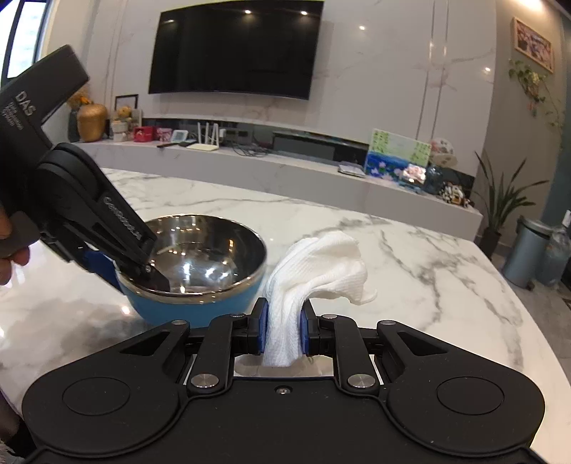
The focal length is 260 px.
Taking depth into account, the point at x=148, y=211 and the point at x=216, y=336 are 420 millimeters apart.
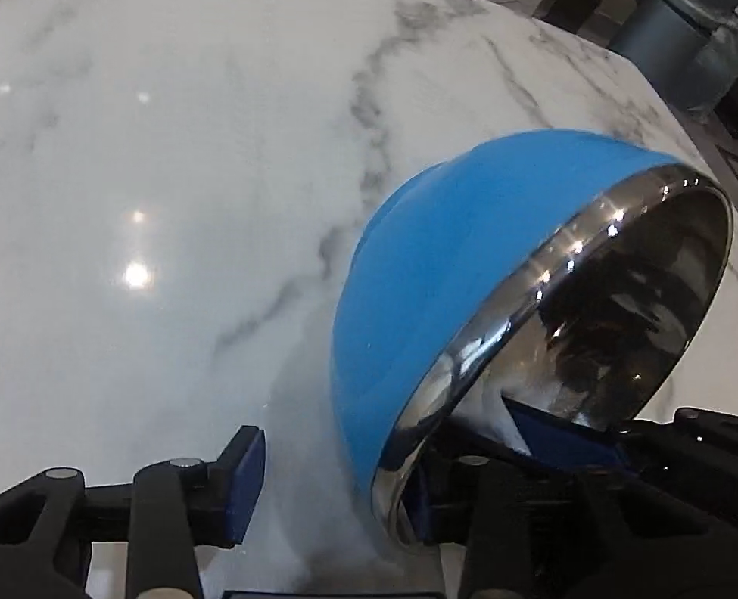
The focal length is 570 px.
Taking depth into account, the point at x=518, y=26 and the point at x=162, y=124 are 371 millimeters apart.
